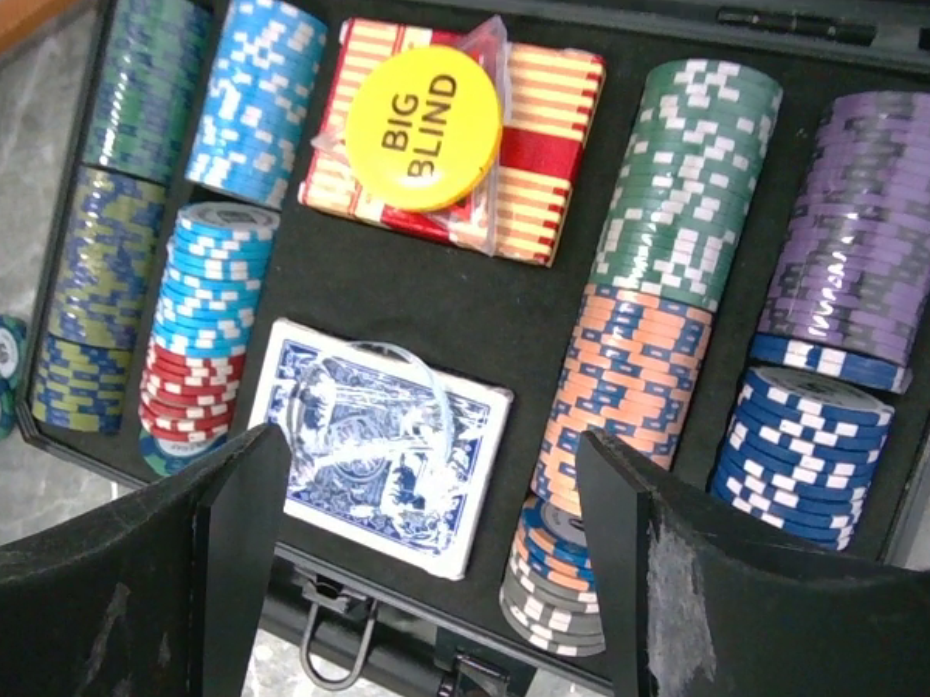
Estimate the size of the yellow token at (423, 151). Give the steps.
Actual size ~ 5.0 cm
Endpoints: (423, 48), (423, 211)
Size in the image = 211 - 48 = 163 px
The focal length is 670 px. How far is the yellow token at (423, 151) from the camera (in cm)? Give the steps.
Distance from the camera = focal length * actual size / size in the image = 670 * 5.0 / 163 = 20.6 cm
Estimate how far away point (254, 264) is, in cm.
24.5
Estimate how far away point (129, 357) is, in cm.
26.8
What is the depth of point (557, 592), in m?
0.201
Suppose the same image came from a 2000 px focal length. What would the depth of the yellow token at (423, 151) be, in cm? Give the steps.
Distance from the camera = focal length * actual size / size in the image = 2000 * 5.0 / 163 = 61.3 cm
